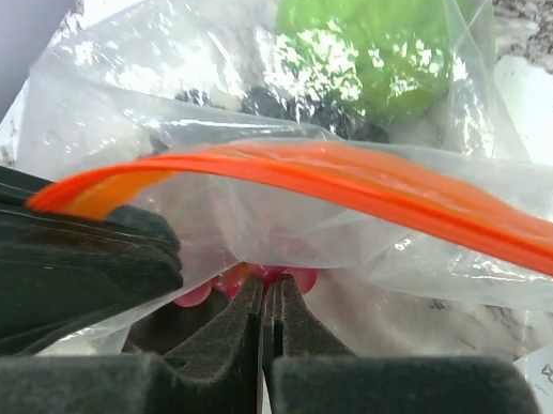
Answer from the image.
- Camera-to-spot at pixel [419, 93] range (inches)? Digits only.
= 6.1
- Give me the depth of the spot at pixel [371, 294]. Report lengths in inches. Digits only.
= 6.9
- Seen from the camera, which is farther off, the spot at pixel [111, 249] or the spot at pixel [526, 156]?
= spot at pixel [526, 156]
